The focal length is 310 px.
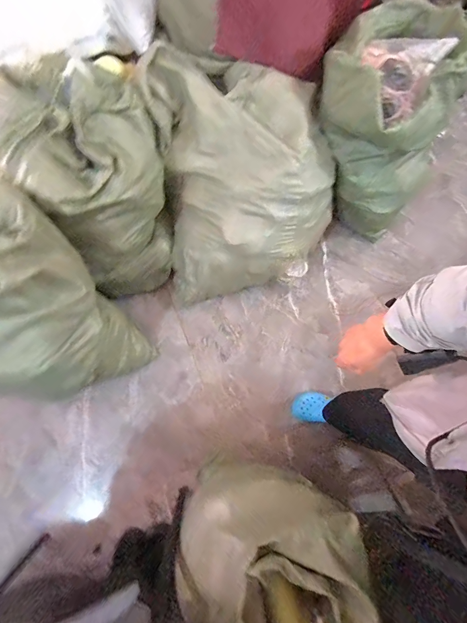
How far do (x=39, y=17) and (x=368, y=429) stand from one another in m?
1.673

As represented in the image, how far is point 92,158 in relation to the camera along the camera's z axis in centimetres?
81.5

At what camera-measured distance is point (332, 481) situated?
1.098 metres

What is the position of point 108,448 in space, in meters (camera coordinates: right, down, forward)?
(-0.475, 0.520, 1.164)

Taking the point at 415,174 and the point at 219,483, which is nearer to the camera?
the point at 219,483

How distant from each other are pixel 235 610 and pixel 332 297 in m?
1.060

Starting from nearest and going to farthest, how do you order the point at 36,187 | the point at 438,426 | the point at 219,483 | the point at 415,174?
the point at 438,426
the point at 36,187
the point at 219,483
the point at 415,174

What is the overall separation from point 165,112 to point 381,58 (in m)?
0.654

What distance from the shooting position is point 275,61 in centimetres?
98.5

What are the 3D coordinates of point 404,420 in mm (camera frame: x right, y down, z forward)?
(242, 155, 438)

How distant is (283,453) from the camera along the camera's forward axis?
116.0cm

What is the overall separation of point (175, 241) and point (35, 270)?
0.528 m

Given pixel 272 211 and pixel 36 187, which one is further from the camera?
pixel 272 211

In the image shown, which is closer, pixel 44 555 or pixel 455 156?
pixel 44 555

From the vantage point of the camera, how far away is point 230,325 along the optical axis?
4.205 ft

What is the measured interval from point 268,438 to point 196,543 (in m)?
0.465

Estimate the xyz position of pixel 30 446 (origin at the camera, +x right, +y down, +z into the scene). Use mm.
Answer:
(-773, 513, 1166)

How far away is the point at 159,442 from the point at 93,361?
389 mm

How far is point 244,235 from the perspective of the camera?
41.10 inches

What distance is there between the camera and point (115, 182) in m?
0.846

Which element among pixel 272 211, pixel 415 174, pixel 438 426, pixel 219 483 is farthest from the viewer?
pixel 415 174

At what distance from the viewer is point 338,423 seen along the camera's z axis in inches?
42.90

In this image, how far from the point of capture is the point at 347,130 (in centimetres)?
97.6
